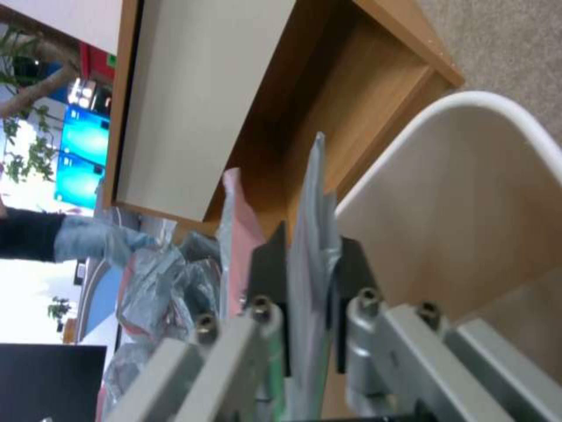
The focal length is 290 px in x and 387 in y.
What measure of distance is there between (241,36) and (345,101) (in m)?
0.283

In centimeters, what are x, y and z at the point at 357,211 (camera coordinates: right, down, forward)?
(6.9, -0.1, 25.9)

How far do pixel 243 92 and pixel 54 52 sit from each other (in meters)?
1.057

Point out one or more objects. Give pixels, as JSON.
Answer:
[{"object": "can", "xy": [468, 194]}]

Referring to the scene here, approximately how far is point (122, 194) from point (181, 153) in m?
0.115

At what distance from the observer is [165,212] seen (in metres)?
0.516

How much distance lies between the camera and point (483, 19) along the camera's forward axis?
1.397 ft

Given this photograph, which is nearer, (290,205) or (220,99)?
(220,99)

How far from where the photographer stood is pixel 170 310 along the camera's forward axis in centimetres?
99.2

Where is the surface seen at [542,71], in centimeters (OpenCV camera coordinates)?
(32.4, -13.2, 35.4)

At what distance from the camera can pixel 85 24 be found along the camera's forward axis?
0.627m

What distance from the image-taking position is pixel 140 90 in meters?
0.362

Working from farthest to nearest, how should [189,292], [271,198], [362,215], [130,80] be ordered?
[189,292], [271,198], [130,80], [362,215]

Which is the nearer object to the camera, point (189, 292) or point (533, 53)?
point (533, 53)

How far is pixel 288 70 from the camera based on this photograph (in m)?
0.721

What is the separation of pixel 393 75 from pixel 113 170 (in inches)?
17.72

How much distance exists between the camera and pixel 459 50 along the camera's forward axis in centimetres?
45.0

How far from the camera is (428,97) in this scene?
0.463 m
